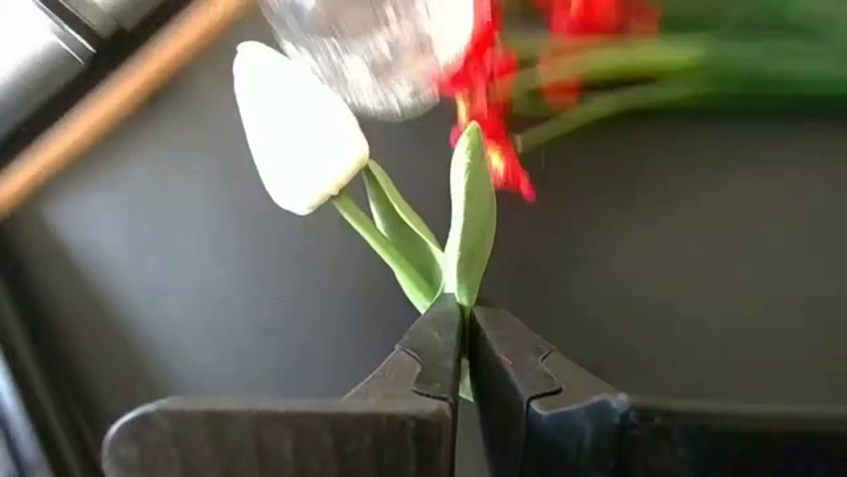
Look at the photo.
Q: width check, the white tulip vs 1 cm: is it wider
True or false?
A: true
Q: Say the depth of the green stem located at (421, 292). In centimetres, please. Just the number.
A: 12
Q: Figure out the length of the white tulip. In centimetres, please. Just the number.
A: 4
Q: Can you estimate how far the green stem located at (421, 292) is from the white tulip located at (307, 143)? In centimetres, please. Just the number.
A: 5
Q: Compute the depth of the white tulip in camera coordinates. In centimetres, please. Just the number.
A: 11
